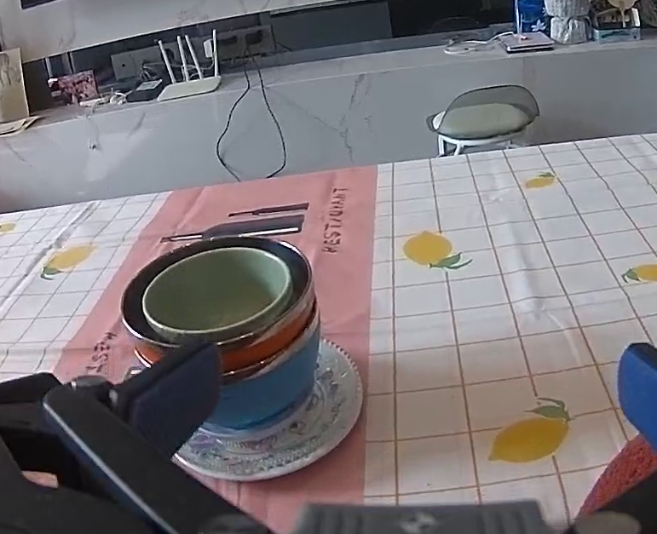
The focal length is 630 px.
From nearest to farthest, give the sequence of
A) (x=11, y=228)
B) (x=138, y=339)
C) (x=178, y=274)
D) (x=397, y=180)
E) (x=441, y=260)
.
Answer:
(x=138, y=339), (x=178, y=274), (x=441, y=260), (x=397, y=180), (x=11, y=228)

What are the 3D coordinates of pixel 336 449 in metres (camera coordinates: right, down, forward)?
(0.003, 0.122, 0.416)

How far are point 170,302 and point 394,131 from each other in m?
1.486

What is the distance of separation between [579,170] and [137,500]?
0.737 meters

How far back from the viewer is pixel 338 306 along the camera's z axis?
564 mm

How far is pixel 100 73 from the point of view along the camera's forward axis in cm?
210.4

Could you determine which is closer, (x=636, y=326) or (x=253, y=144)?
(x=636, y=326)

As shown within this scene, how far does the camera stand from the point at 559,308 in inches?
19.58

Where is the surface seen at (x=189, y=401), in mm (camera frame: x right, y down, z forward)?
(-27, 26, 118)

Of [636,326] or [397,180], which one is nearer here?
[636,326]

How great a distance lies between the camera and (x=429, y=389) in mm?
449

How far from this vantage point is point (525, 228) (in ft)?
2.036

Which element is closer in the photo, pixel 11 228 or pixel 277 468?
pixel 277 468

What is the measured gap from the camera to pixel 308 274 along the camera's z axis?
0.403 metres

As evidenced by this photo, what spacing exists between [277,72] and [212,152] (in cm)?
31.4

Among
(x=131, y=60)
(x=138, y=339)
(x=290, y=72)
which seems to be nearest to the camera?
(x=138, y=339)

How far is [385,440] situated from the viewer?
414mm

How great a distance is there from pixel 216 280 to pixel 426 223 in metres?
0.295

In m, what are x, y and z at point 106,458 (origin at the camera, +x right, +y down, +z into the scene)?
(-0.028, 0.024, 0.075)

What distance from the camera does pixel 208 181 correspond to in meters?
1.973

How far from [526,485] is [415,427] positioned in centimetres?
9.1

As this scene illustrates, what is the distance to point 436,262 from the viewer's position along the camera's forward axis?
23.61 inches
